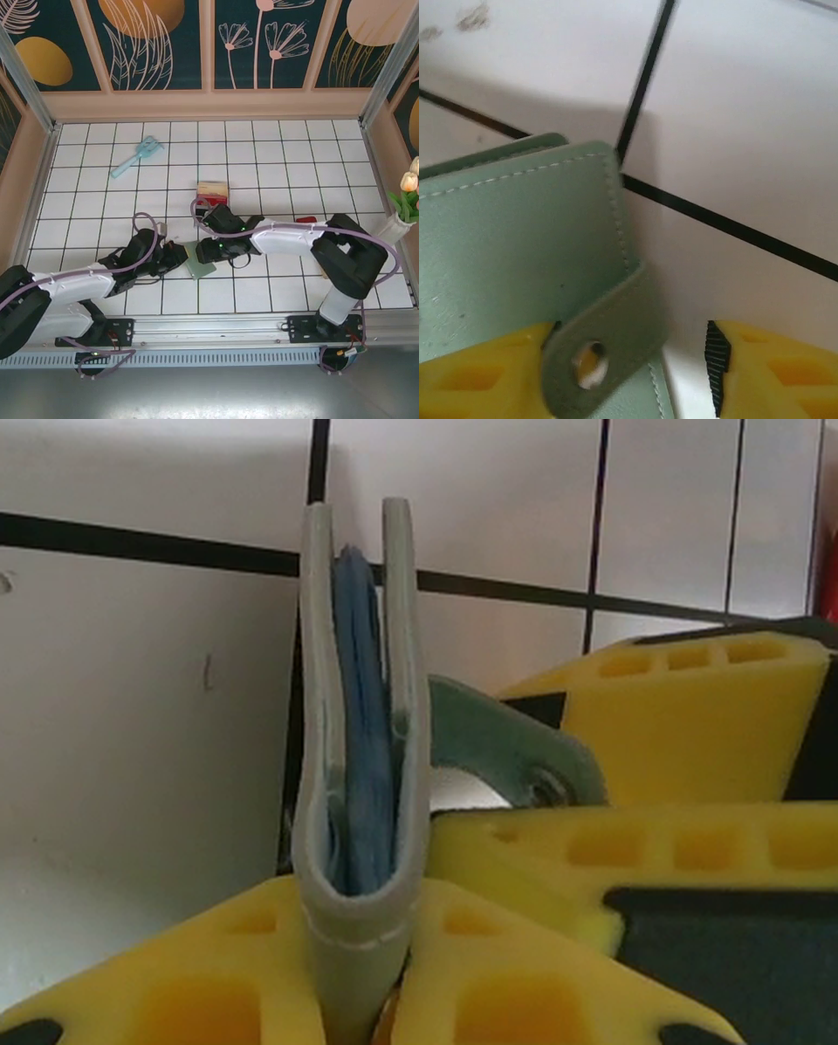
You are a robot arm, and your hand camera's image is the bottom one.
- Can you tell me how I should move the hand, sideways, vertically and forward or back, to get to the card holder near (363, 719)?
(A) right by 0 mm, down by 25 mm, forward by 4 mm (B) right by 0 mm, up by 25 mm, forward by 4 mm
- (B) right by 0 mm, up by 25 mm, forward by 4 mm
